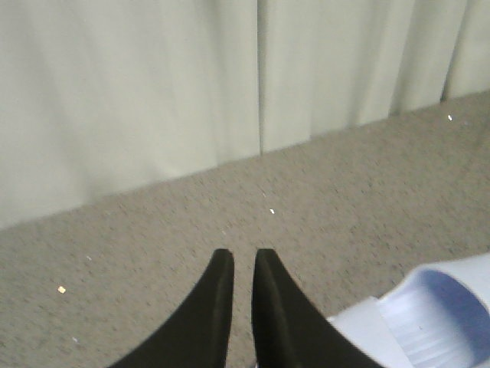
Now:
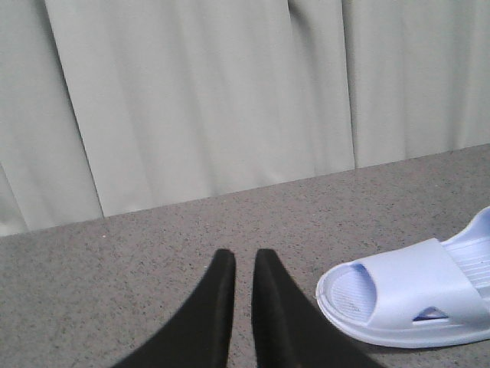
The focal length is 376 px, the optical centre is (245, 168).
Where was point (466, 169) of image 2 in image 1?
[371, 156]
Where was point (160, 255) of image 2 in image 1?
[23, 325]
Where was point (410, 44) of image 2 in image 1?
[333, 14]
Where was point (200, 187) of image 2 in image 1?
[70, 195]
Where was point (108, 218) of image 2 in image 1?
out of view
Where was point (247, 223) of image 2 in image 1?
[143, 253]
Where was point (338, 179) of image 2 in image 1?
[244, 170]
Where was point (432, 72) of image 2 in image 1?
[349, 47]
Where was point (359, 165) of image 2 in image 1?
[266, 151]
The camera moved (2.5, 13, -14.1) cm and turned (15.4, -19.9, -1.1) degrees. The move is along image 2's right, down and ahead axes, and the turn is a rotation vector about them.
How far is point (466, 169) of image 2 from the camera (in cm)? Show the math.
Same point in image 1: (371, 156)
Lens distortion: small
Without the rotation = (371, 156) rotated by (-15.4, 19.9, 1.1) degrees = (551, 273)
Parallax in y = 273 - 169 = 104 px
Pixels from centre = 273 - 168 = 105 px
Depth = (focal length * move down - pixels from centre * move ahead) / parallax = (376 * 13 - 105 * (-14.1)) / 104 = (4888 - (-1480.5)) / 104 = 6368.5 / 104 = 61.2 cm
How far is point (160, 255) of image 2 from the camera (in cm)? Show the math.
Same point in image 1: (23, 325)
Lens distortion: small
Without the rotation = (23, 325) rotated by (-15.4, 19.9, 1.1) degrees = (151, 425)
Parallax in y = 425 - 255 = 170 px
Pixels from centre = 425 - 168 = 257 px
Depth = (focal length * move down - pixels from centre * move ahead) / parallax = (376 * 13 - 257 * (-14.1)) / 170 = (4888 - (-3623.7)) / 170 = 8511.7 / 170 = 50.1 cm
